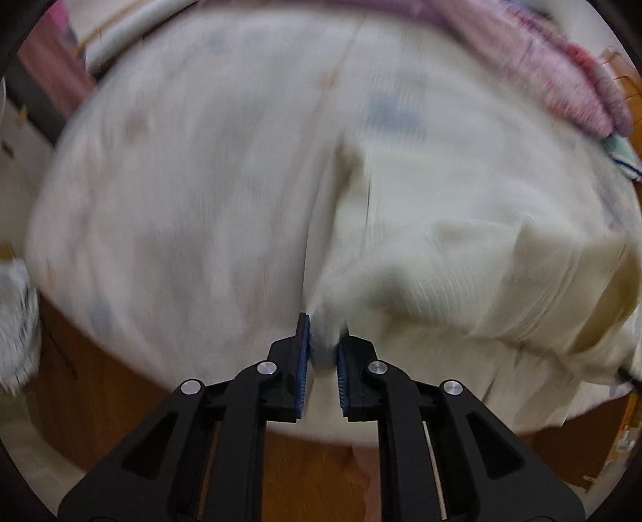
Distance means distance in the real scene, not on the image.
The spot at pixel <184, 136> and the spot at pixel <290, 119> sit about 0.147 m from each other.
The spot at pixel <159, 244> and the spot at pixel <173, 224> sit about 0.028 m from each other.
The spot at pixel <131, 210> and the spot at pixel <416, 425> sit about 0.344 m from each other.
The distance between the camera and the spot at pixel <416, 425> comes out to 0.052 m.
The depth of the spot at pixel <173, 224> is 0.240 m.
